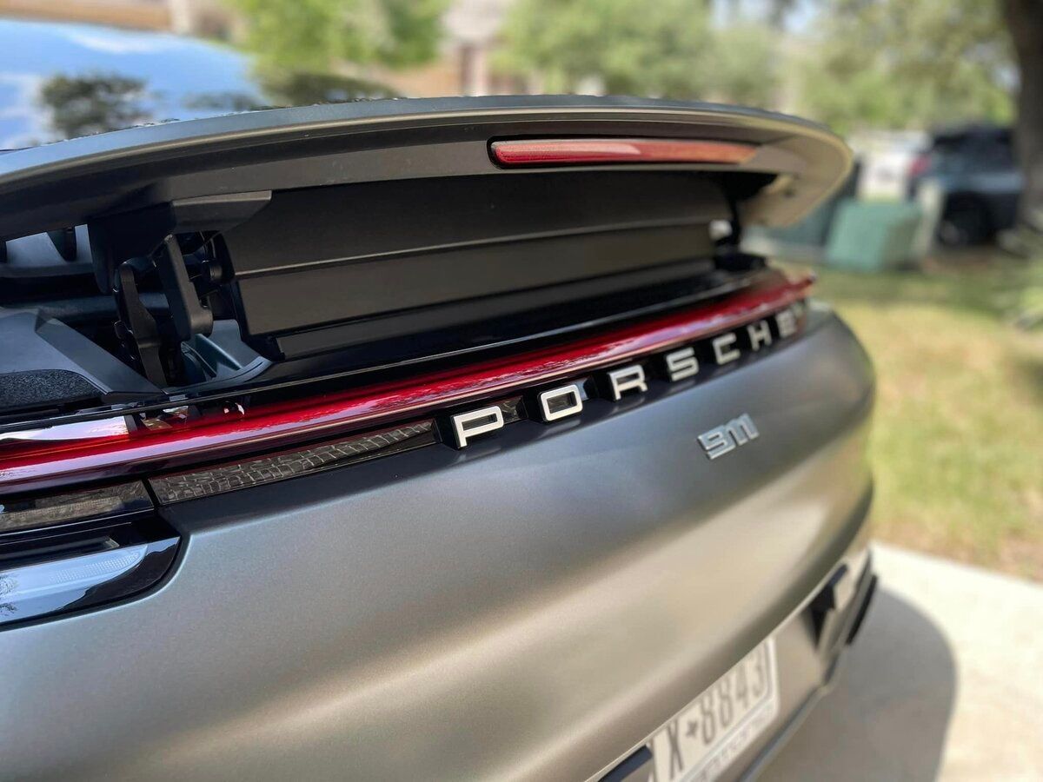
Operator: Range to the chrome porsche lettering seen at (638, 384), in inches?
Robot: 57.5 in
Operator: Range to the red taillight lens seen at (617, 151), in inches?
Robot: 55.4 in
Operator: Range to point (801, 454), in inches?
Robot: 63.0 in
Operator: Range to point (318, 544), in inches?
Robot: 47.3 in
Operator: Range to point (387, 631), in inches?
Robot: 47.3 in
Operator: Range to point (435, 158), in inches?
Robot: 50.3 in
